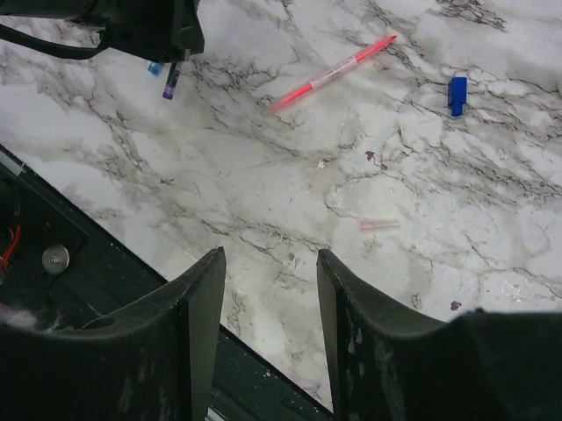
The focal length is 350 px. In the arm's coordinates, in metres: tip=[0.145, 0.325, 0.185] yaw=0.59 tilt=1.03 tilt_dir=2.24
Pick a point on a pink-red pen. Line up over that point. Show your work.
Pink-red pen: pixel (333, 73)
Spot straight below the gripper: (303, 261)
Gap right in the picture ≈ 0.034 m
Gap up in the picture ≈ 0.177 m
Picture right, in the arm's axes = (cos(yaw), sin(yaw)) = (cos(0.59), sin(0.59)) = (0.831, 0.556)
Picture up, in the arm's axes = (-sin(yaw), cos(yaw)) = (-0.556, 0.831)
Move = gap right × picture right + gap up × picture up = 0.034 × (0.831, 0.556) + 0.177 × (-0.556, 0.831) = (-0.070, 0.166) m
Goal = tip + move = (0.145, 0.325) + (-0.070, 0.166) = (0.075, 0.491) m
Length of the move = √((-0.070)² + 0.166²) = 0.180 m
Lined up already (within 0.02 m)? 0.180 ≥ 0.02, so no
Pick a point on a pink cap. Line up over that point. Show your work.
Pink cap: pixel (379, 225)
Spot straight below the gripper: (303, 261)
Gap right in the picture ≈ 0.070 m
Gap up in the picture ≈ 0.031 m
Picture right, in the arm's axes = (cos(yaw), sin(yaw)) = (cos(0.59), sin(0.59)) = (0.831, 0.556)
Picture up, in the arm's axes = (-sin(yaw), cos(yaw)) = (-0.556, 0.831)
Move = gap right × picture right + gap up × picture up = 0.070 × (0.831, 0.556) + 0.031 × (-0.556, 0.831) = (0.041, 0.065) m
Goal = tip + move = (0.145, 0.325) + (0.041, 0.065) = (0.186, 0.390) m
Length of the move = √(0.041² + 0.065²) = 0.077 m
Lined up already (within 0.02 m)? 0.077 ≥ 0.02, so no
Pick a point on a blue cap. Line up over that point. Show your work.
Blue cap: pixel (457, 94)
Spot straight below the gripper: (303, 261)
Gap right in the picture ≈ 0.143 m
Gap up in the picture ≈ 0.146 m
Picture right, in the arm's axes = (cos(yaw), sin(yaw)) = (cos(0.59), sin(0.59)) = (0.831, 0.556)
Picture up, in the arm's axes = (-sin(yaw), cos(yaw)) = (-0.556, 0.831)
Move = gap right × picture right + gap up × picture up = 0.143 × (0.831, 0.556) + 0.146 × (-0.556, 0.831) = (0.038, 0.201) m
Goal = tip + move = (0.145, 0.325) + (0.038, 0.201) = (0.183, 0.526) m
Length of the move = √(0.038² + 0.201²) = 0.205 m
Lined up already (within 0.02 m)? 0.205 ≥ 0.02, so no
